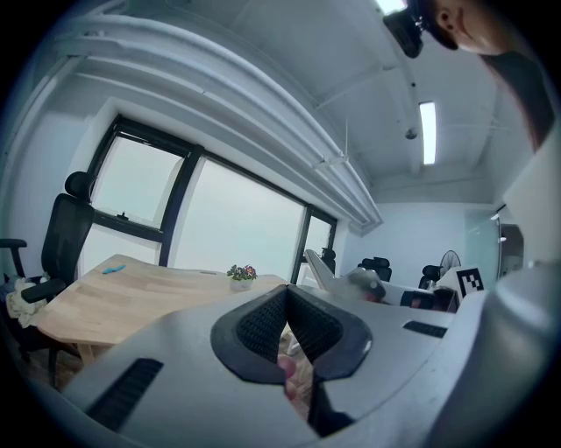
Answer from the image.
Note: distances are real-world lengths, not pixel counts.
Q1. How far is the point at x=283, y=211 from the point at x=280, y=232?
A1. 300 mm

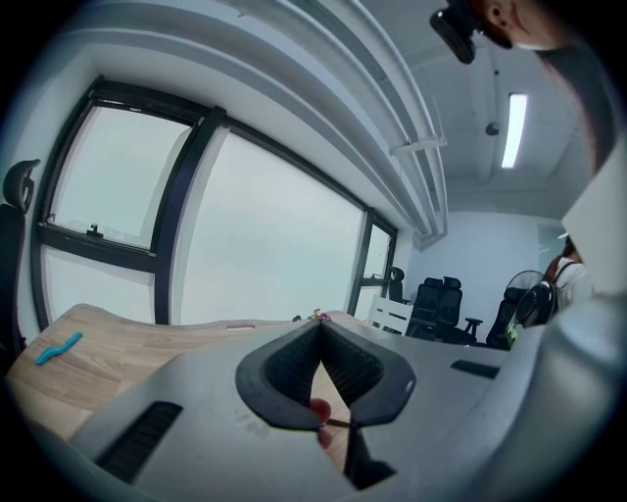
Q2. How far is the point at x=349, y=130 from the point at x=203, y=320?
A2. 1623 mm

